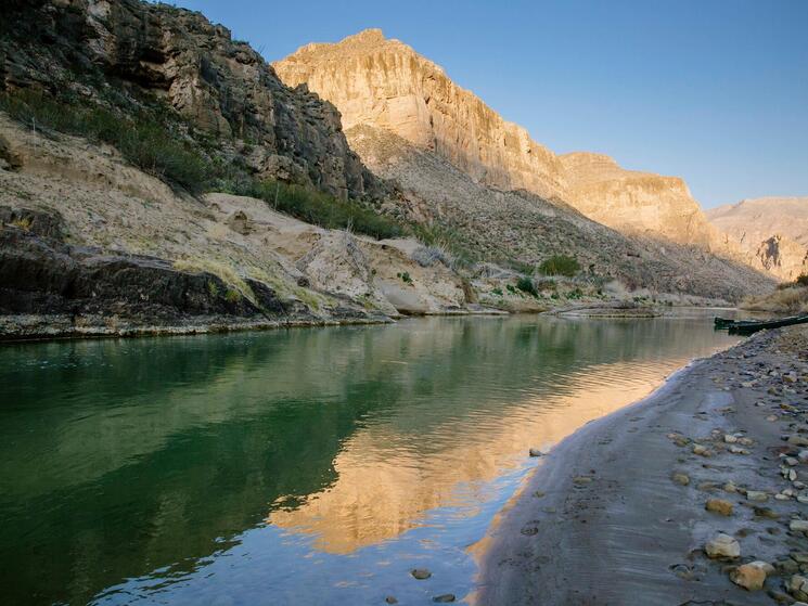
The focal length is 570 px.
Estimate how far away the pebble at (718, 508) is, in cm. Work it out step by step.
Edge pixels: (704, 503), (733, 510)
Actual span ≈ 23.0 cm
Apparent span = √((733 − 704)² + (510 − 503)²) = 30 px
Depth = focal length × actual span ÷ apparent span = 570 × 23.0 ÷ 30 = 437.0 cm
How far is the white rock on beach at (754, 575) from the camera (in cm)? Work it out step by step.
Edge pixels: (730, 571), (772, 571)
Actual span ≈ 24.6 cm
Apparent span = 772 − 730 = 42 px
Depth = focal length × actual span ÷ apparent span = 570 × 24.6 ÷ 42 = 333.9 cm
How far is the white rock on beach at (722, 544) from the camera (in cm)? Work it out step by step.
Edge pixels: (703, 547), (740, 547)
Actual span ≈ 24.3 cm
Apparent span = 740 − 703 = 37 px
Depth = focal length × actual span ÷ apparent span = 570 × 24.3 ÷ 37 = 374.4 cm
